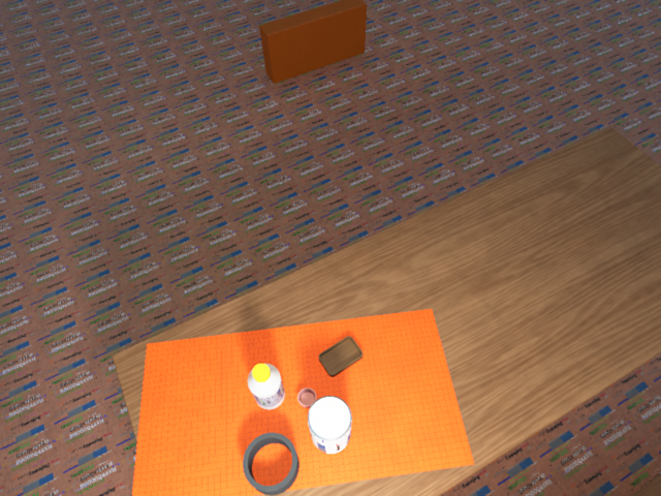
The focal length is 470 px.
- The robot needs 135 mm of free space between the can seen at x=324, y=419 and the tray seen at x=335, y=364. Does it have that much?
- No
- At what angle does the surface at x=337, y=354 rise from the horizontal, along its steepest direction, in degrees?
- 1 deg
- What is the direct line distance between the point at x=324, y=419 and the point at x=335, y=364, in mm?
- 171 mm
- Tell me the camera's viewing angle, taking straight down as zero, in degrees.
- 34 deg
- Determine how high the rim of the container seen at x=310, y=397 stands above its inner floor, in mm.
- 14 mm
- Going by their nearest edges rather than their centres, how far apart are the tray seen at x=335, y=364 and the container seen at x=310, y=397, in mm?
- 45 mm
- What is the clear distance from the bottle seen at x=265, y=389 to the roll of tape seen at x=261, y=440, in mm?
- 53 mm
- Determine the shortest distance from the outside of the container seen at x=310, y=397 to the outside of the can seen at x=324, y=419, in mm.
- 20 mm
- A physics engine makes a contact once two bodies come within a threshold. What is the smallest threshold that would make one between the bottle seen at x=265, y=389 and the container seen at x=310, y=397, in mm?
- 27 mm
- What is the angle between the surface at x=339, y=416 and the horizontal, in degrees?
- 0 deg
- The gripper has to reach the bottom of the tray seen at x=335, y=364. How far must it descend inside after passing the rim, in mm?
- 8 mm
